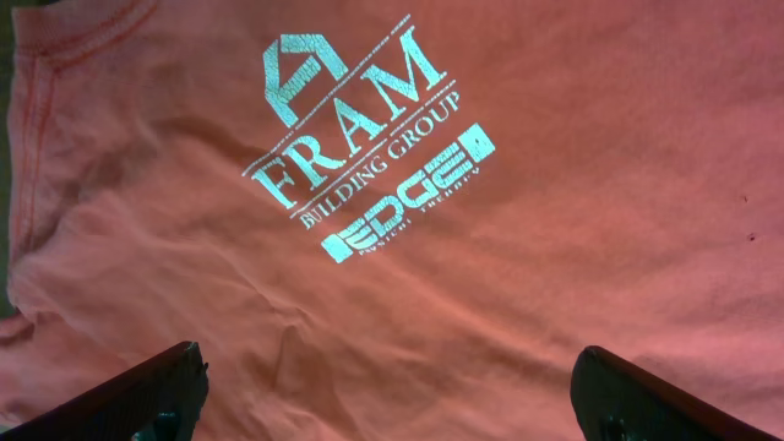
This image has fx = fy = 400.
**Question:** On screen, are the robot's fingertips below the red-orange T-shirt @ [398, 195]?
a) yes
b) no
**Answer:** a

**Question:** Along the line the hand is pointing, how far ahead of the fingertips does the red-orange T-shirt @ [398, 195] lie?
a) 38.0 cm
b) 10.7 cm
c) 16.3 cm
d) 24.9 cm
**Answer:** b

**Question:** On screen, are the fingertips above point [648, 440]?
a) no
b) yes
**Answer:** b

